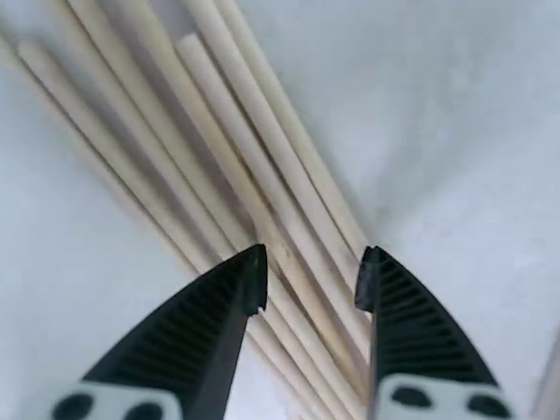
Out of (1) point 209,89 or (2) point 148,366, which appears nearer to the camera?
(2) point 148,366

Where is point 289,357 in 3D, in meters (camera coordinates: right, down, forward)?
(0.004, 0.057, 0.169)

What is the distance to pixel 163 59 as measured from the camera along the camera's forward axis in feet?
0.38

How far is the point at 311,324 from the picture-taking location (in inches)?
6.44

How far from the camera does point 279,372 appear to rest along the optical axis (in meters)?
0.17

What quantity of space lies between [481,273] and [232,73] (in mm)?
107

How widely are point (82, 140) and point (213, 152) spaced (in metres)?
0.04

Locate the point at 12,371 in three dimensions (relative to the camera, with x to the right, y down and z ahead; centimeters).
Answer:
(-10.9, 6.6, 18.0)

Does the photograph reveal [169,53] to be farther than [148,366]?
Yes

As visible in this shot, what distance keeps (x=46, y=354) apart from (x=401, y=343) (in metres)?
0.15

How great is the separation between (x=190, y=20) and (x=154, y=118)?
2.9 centimetres

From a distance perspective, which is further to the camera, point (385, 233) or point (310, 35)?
point (385, 233)

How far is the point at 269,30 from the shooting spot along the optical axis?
116 millimetres

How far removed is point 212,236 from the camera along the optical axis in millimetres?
145

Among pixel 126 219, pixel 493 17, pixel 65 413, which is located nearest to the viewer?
pixel 65 413

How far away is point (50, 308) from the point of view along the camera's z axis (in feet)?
0.54

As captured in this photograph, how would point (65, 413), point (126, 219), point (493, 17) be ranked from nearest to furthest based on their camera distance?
point (65, 413) < point (493, 17) < point (126, 219)

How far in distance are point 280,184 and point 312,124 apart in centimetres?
2.0

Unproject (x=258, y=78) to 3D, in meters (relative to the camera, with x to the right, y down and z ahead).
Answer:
(-0.006, -0.036, 0.120)

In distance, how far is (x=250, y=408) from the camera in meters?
0.19

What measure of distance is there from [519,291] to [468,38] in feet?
0.30

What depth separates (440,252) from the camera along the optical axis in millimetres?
149

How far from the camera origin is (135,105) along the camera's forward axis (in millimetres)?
124
